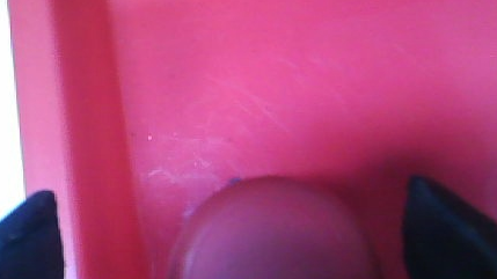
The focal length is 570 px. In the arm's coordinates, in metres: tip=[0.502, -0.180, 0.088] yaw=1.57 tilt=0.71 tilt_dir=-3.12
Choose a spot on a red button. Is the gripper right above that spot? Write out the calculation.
Red button: at (273, 271)
Spot straight below the gripper: (241, 229)
Gap right in the picture ≈ 0.006 m
Gap up in the picture ≈ -0.008 m
Picture right, in the arm's axes = (cos(yaw), sin(yaw)) = (cos(1.57), sin(1.57)) = (0.001, 1.000)
Picture up, in the arm's axes = (-sin(yaw), cos(yaw)) = (-1.000, 0.001)
Move = gap right × picture right + gap up × picture up = 0.006 × (0.001, 1.000) + (-0.008) × (-1.000, 0.001) = (0.008, 0.006) m
New position = tip + move = (0.502, -0.180) + (0.008, 0.006) = (0.510, -0.174) m
Length of the move = √(0.008² + 0.006²) = 0.010 m
Lined up (within 0.02 m)? 0.010 < 0.02, so yes
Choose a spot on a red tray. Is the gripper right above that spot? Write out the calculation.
Red tray: at (346, 29)
Spot straight below the gripper: (241, 229)
Gap right in the picture ≈ 0.036 m
Gap up in the picture ≈ 0.068 m
Picture right, in the arm's axes = (cos(yaw), sin(yaw)) = (cos(1.57), sin(1.57)) = (0.001, 1.000)
Picture up, in the arm's axes = (-sin(yaw), cos(yaw)) = (-1.000, 0.001)
Move = gap right × picture right + gap up × picture up = 0.036 × (0.001, 1.000) + 0.068 × (-1.000, 0.001) = (-0.068, 0.036) m
New position = tip + move = (0.502, -0.180) + (-0.068, 0.036) = (0.434, -0.144) m
Length of the move = √((-0.068)² + 0.036²) = 0.077 m
Lined up (within 0.02 m)? 0.077 ≥ 0.02, so no
